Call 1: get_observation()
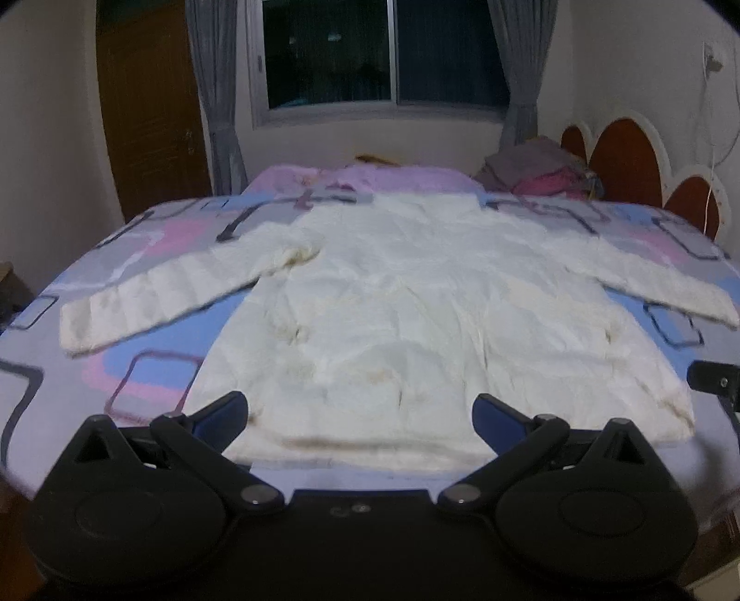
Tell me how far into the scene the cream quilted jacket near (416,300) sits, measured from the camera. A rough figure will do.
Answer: 16 in
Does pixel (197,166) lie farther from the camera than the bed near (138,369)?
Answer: Yes
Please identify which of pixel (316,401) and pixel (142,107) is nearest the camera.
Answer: Pixel (316,401)
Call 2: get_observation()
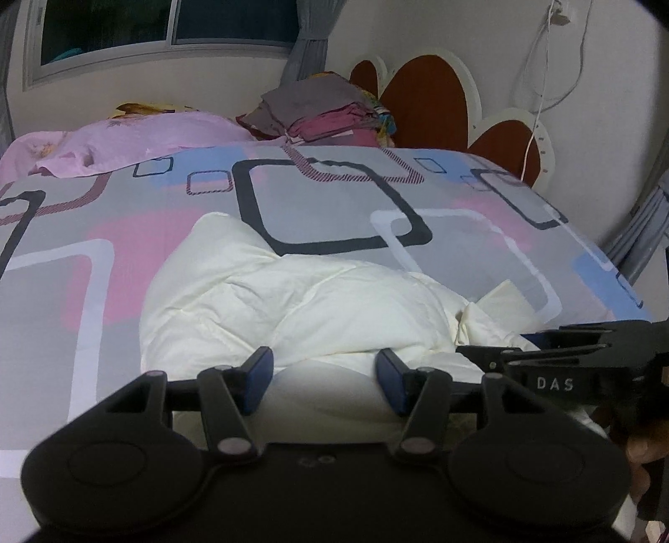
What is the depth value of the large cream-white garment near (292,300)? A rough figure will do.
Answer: 6 in
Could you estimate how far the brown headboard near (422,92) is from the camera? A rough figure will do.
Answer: 50 in
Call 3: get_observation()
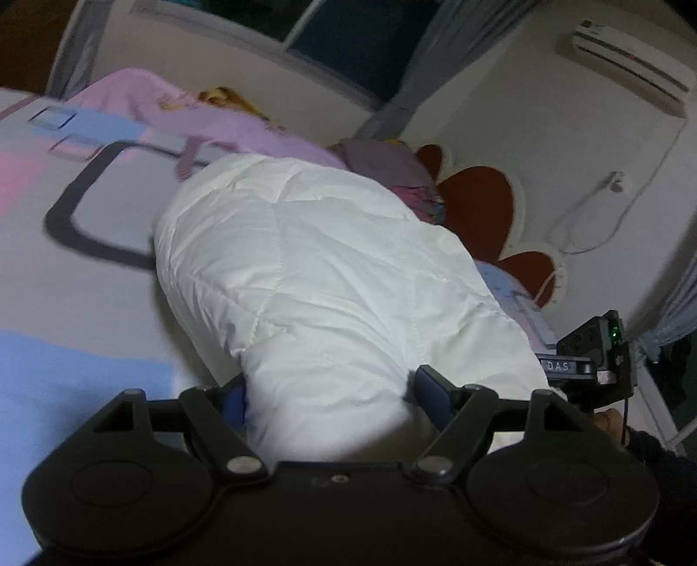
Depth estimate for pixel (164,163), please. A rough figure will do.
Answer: 15 in
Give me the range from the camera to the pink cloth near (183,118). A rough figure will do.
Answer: 26 in
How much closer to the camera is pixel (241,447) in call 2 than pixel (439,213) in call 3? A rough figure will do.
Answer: 65 in
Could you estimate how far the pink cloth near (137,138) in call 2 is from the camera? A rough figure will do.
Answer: 21 in
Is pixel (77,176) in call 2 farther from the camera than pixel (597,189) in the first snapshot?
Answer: No
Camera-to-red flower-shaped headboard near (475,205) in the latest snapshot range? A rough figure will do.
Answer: 66 in
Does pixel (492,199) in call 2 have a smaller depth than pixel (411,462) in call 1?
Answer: No
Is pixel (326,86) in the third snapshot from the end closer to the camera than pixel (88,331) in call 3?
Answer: No
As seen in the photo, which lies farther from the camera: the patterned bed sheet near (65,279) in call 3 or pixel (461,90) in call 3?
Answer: Pixel (461,90) in call 3
